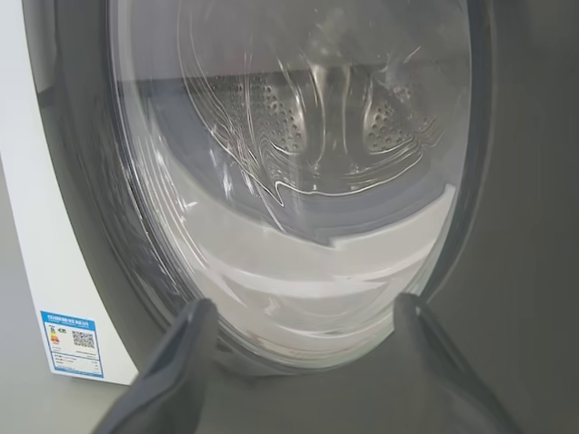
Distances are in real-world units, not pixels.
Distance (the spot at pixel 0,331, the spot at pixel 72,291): 24.6 cm.
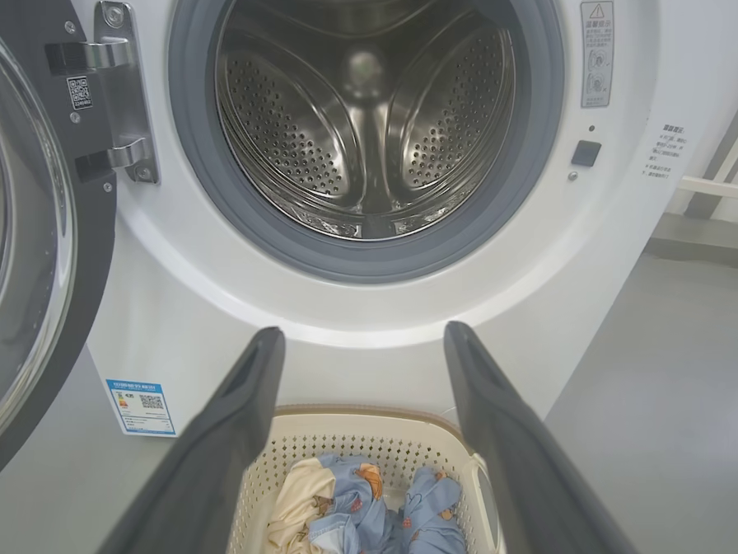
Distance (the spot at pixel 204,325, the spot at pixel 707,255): 146.0 cm.
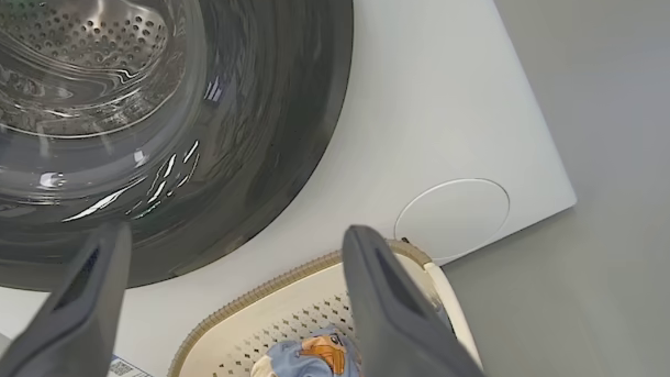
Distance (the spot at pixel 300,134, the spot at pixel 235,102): 5.0 cm.
